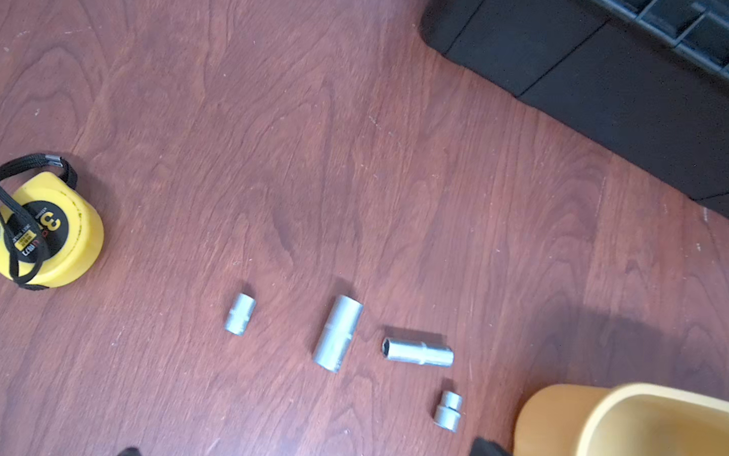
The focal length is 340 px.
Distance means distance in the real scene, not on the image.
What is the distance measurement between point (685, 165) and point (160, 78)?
0.41m

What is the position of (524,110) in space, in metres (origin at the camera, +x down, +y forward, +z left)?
(-0.091, 0.321, -0.131)

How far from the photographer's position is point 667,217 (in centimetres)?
34.5

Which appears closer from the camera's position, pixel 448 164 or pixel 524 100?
pixel 448 164

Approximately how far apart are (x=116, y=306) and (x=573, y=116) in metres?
0.37

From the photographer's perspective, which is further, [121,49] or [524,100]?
[524,100]

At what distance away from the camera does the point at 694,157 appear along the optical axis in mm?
306

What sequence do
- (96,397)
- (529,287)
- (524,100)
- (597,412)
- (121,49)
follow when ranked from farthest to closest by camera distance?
1. (524,100)
2. (529,287)
3. (121,49)
4. (597,412)
5. (96,397)

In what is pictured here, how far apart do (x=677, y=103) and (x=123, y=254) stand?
0.38 metres

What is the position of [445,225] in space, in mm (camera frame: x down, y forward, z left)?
(0, 278, -60)

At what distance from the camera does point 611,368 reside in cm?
29.7

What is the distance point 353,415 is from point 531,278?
0.569 ft

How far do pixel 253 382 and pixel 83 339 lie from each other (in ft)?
0.36

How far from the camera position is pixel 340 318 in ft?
0.72

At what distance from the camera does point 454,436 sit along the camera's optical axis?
24.5 cm

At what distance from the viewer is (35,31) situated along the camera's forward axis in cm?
21.3

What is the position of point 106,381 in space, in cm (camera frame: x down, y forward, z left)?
(8.9, 18.3, 16.0)

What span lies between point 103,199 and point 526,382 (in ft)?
1.08

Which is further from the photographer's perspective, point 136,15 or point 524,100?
point 524,100

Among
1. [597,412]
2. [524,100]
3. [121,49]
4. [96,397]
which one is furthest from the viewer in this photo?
[524,100]

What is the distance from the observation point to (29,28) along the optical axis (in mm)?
212

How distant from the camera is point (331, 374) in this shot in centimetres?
22.8

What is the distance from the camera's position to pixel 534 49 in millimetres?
270
